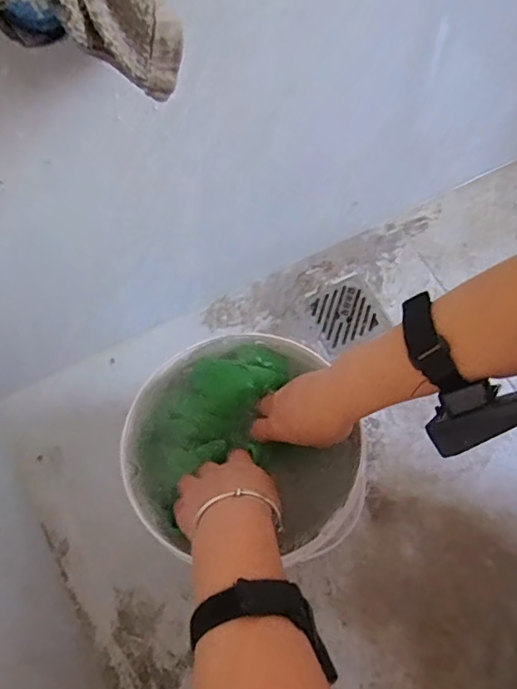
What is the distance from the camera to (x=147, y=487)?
46.6 centimetres

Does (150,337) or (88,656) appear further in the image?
(150,337)

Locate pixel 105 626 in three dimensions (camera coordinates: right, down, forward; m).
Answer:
(-0.167, 0.318, 0.584)

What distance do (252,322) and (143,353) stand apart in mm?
151

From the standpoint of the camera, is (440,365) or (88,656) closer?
(440,365)

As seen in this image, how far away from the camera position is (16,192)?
494mm

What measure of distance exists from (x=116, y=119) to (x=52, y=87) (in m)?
0.054

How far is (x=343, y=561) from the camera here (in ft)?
1.891

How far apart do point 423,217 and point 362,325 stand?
0.203 m

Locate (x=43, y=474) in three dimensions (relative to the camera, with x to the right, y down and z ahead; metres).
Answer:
(-0.253, 0.162, 0.666)

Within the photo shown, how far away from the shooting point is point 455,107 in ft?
3.008

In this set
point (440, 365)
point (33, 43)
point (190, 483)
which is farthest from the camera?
point (190, 483)

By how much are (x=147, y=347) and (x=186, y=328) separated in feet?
0.189

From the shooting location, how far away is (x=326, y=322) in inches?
28.48

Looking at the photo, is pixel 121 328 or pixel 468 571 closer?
pixel 468 571

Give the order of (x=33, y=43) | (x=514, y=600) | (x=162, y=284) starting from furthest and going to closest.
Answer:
(x=162, y=284) → (x=514, y=600) → (x=33, y=43)

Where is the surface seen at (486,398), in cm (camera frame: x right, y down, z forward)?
(15.2, 3.7, 32.7)

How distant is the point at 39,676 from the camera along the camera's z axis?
467 mm

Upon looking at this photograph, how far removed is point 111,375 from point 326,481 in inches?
14.97

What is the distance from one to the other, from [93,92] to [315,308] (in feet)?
1.236

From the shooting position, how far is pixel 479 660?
1.698 feet

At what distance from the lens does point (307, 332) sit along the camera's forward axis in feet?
2.346

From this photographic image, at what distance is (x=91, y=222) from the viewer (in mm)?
557
